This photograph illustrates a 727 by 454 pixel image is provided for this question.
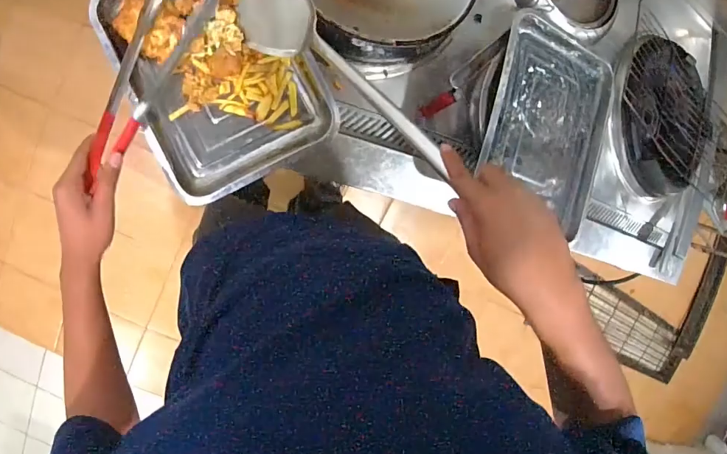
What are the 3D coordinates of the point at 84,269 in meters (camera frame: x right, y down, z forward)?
(-0.305, 0.050, 0.431)

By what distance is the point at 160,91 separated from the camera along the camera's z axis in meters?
0.571

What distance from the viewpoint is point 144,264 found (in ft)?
4.381

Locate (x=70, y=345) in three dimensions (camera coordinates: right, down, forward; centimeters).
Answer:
(-31.9, 13.9, 41.7)

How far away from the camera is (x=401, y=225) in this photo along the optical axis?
1.855 metres

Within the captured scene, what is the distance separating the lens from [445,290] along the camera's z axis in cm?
48.9

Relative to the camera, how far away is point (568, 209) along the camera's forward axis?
29.51 inches

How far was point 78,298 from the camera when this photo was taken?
42.6cm

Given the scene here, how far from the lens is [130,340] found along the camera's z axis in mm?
1339

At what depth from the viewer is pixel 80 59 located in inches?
42.27

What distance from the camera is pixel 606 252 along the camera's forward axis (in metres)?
0.938

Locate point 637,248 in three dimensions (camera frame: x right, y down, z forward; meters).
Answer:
(0.695, 0.059, 0.986)
